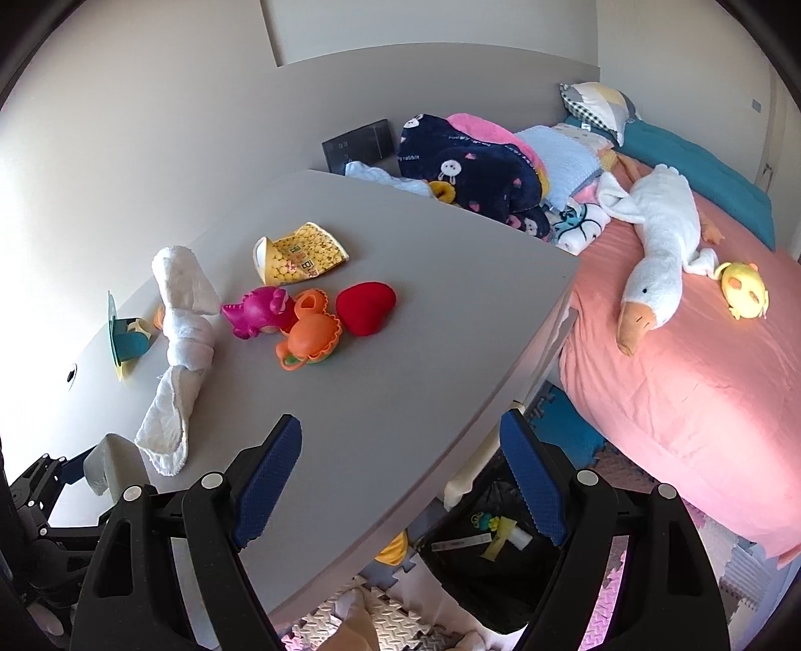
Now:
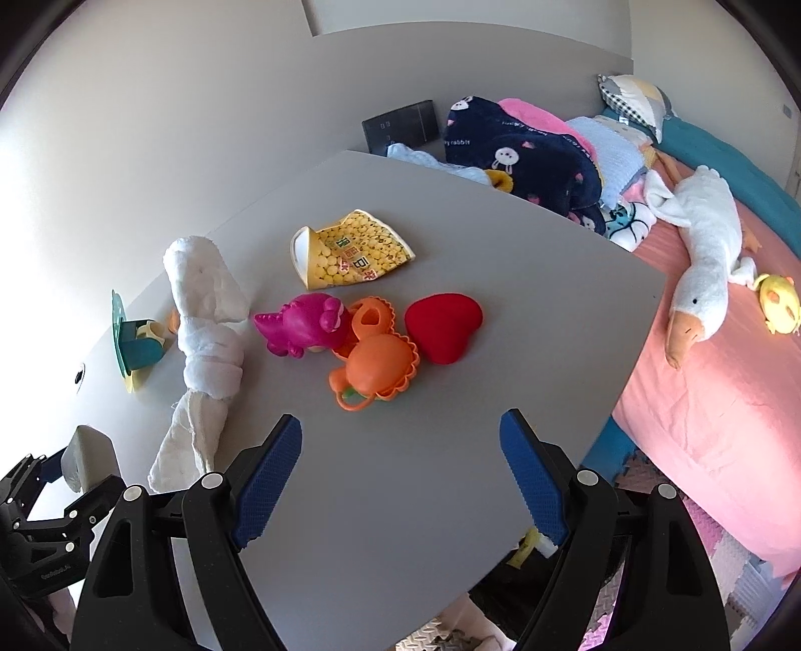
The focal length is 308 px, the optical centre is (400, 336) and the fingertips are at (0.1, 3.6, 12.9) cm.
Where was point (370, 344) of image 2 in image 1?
[306, 321]
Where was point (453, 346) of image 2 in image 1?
[370, 322]
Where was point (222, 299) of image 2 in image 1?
[199, 297]
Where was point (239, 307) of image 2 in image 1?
[212, 304]
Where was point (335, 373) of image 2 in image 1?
[280, 345]
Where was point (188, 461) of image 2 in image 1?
[169, 421]
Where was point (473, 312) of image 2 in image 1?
[388, 296]
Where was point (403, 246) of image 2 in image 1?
[340, 249]
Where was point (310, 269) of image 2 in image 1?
[266, 270]
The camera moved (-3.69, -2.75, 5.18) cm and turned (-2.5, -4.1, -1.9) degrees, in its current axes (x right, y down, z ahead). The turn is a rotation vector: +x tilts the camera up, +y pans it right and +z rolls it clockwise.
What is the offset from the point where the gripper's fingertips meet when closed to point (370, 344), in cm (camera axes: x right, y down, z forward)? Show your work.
Same point in image 1: (306, 321)
Lens distortion: too large to triangulate
Depth: about 17.2 cm
Right of the camera = (x - centre x) * depth / focal length = (370 - 400) * 17.2 / 308 = -1.7 cm
Down from the camera = (y - centre y) * depth / focal length = (344 - 336) * 17.2 / 308 = 0.4 cm
Offset = (right, down, depth) - fingertips = (-1.7, 0.4, 17.2) - (0.1, 3.6, 12.9) = (-1.8, -3.2, 4.3) cm
Between the fingers? no
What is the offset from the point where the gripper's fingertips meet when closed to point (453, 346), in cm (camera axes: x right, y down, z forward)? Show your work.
Same point in image 1: (370, 322)
Lens distortion: small
Corrected for the turn = (370, 322) rotated by (2.5, 4.1, 1.9) degrees = (393, 308)
Parallax in x = 393 - 453 = -60 px
Pixels from centre = 393 - 400 = -7 px
Depth = (focal length * move right - pixels from centre * move ahead) / parallax = (308 * (-3.69) - (-7) * 5.18) / (-60) = (-1136.52 - (-36.26)) / (-60) = -1100.26 / (-60) = 18.3 cm
Right of the camera = (x - centre x) * depth / focal length = (453 - 400) * 18.3 / 308 = 3.1 cm
Down from the camera = (y - centre y) * depth / focal length = (346 - 336) * 18.3 / 308 = 0.6 cm
Offset = (right, down, depth) - fingertips = (3.1, 0.6, 18.3) - (0.1, 3.6, 12.9) = (3.0, -3.0, 5.4) cm
Between the fingers? no
